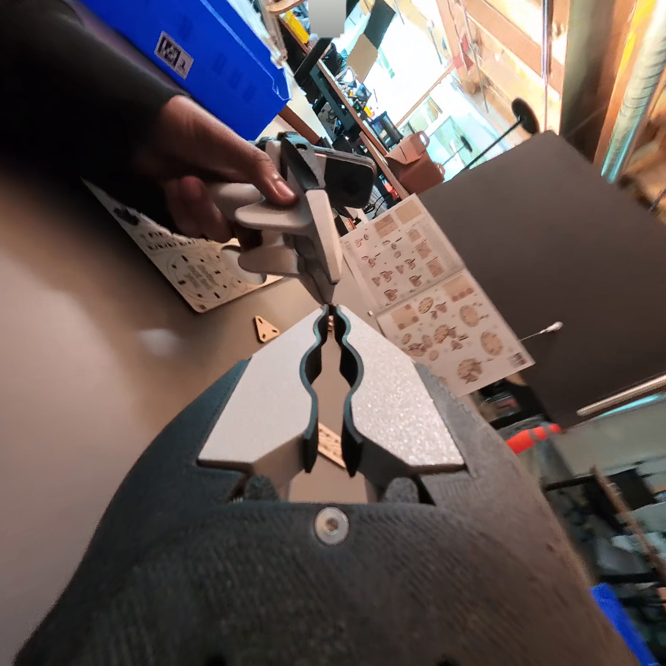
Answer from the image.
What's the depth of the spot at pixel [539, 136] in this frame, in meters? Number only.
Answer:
0.522
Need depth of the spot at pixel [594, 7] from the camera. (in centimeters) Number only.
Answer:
233.3
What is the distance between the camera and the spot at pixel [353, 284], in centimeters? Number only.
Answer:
50.8
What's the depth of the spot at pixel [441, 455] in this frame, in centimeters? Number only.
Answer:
6.6
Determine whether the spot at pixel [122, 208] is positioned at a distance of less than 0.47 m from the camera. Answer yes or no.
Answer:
yes
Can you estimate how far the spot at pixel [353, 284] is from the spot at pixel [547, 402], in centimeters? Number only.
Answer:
34.8
